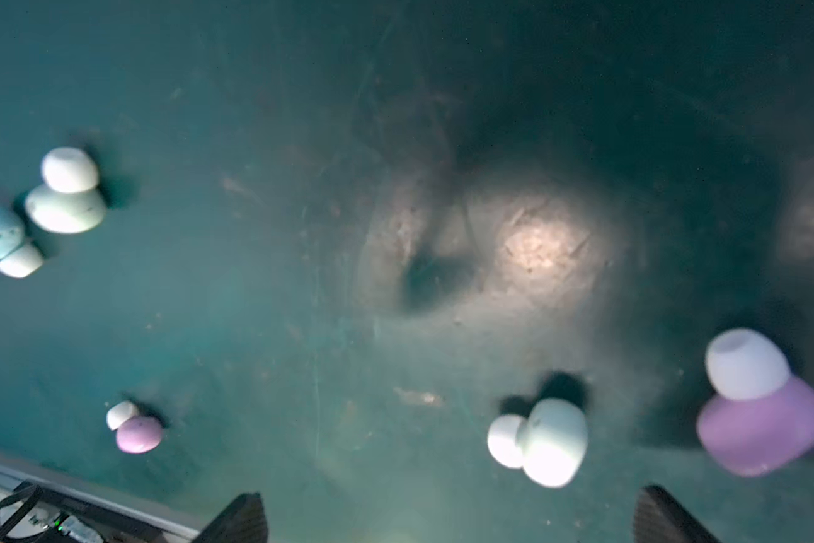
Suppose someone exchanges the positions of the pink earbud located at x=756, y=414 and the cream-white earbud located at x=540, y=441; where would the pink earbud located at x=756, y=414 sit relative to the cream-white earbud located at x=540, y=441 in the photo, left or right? Left
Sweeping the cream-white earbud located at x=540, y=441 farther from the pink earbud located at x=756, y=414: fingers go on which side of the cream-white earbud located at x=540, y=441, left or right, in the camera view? Right
